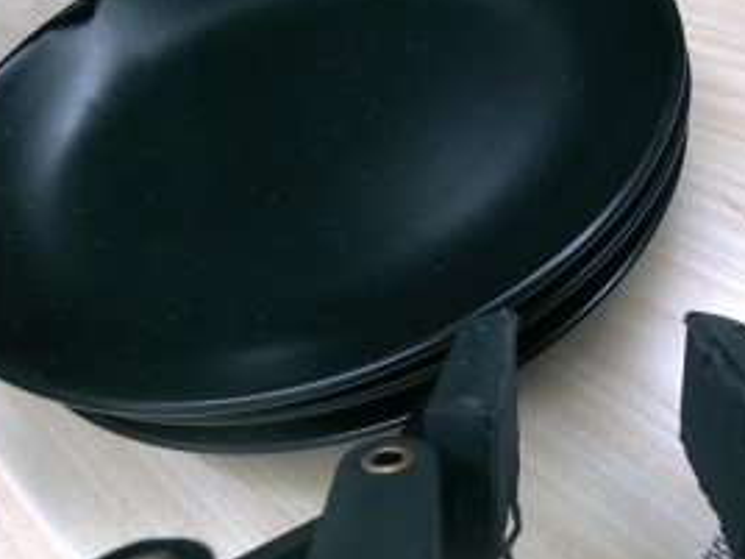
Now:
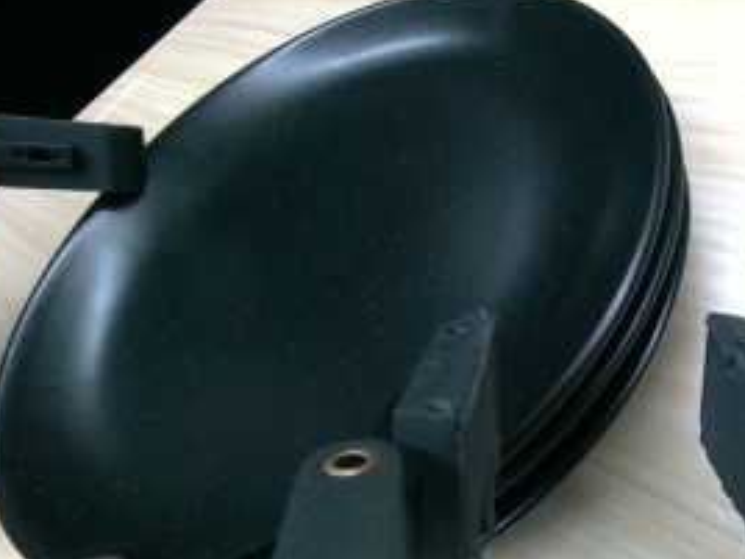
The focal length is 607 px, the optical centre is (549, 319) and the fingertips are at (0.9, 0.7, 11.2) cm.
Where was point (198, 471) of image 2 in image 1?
[158, 302]
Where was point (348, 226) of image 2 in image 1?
[338, 102]
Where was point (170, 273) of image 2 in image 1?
[141, 111]
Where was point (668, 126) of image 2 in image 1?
[684, 73]
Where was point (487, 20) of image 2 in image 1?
out of view
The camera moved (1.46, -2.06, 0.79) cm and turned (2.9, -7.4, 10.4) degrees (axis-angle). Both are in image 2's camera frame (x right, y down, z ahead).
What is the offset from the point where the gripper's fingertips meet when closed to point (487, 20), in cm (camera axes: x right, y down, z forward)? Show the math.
In image 1: out of view, so can't triangulate
Depth ≈ 21.7 cm
Right of the camera = (x − centre x) × depth / focal length = (487 − 549) × 21.7 / 607 = -2.2 cm
Down from the camera = (y − centre y) × depth / focal length = (20 − 319) × 21.7 / 607 = -10.7 cm
Offset = (right, down, depth) − fingertips = (-2.2, -10.7, 21.7) − (0.9, 0.7, 11.2) = (-3.1, -11.4, 10.5) cm
Between the fingers? no
